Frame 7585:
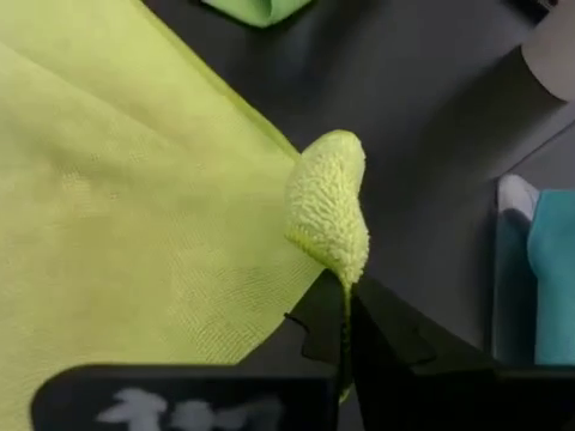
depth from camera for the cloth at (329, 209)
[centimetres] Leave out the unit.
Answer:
10.9
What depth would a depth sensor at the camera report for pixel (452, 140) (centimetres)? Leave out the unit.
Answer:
31.6
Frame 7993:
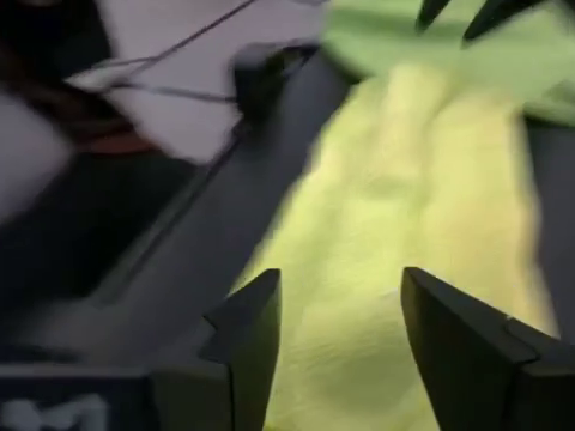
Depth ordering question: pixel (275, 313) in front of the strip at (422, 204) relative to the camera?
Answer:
Yes.
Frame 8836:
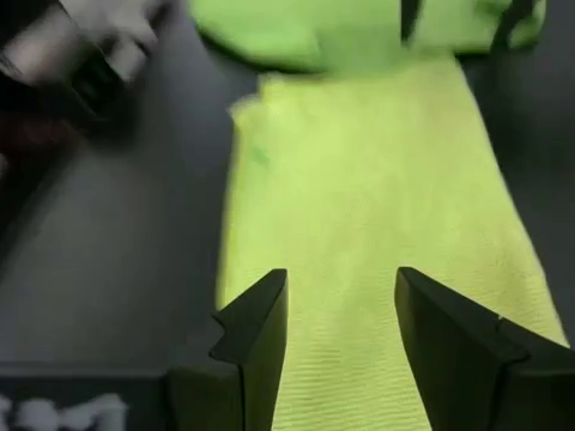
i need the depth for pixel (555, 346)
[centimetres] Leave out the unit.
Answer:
6.1
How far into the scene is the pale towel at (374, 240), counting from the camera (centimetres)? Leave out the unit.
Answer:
19.3
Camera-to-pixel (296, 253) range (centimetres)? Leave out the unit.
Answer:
19.6
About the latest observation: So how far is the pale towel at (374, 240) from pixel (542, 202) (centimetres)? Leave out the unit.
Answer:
8.8
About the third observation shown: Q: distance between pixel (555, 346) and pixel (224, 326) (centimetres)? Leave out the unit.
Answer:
5.6
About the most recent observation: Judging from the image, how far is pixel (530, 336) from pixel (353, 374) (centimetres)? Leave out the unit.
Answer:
10.5
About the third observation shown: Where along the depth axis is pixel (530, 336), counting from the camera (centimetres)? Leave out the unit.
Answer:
6.4
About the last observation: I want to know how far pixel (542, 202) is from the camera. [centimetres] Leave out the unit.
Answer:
19.0
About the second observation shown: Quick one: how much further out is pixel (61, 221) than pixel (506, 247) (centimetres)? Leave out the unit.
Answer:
34.3
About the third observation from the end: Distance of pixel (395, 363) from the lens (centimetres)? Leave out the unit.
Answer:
6.1
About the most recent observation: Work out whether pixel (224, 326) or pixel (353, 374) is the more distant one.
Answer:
pixel (353, 374)
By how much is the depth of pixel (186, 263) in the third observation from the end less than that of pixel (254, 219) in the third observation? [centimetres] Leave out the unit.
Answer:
3.3
